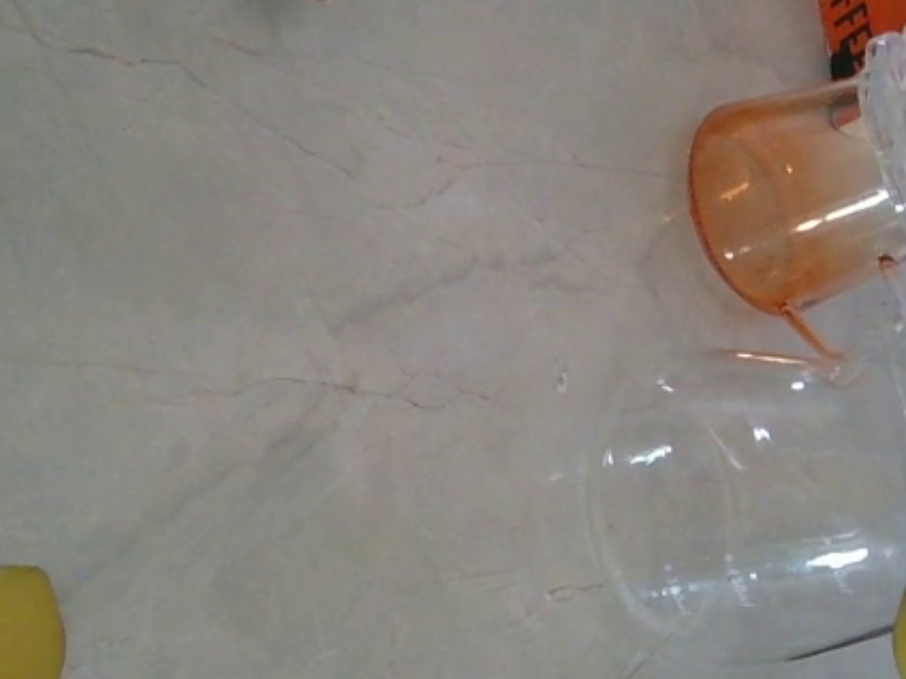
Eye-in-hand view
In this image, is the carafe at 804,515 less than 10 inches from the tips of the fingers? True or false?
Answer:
false
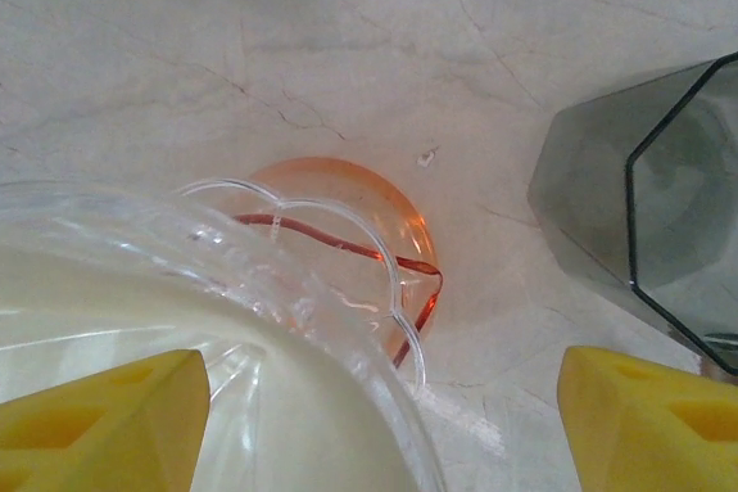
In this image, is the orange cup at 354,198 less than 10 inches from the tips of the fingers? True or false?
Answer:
true
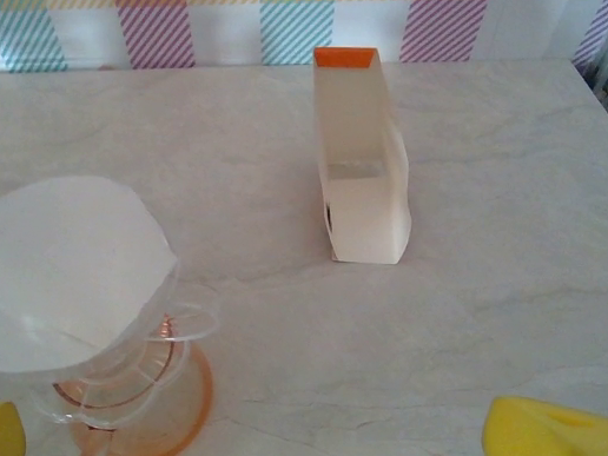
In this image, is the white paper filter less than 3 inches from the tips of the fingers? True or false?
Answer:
false
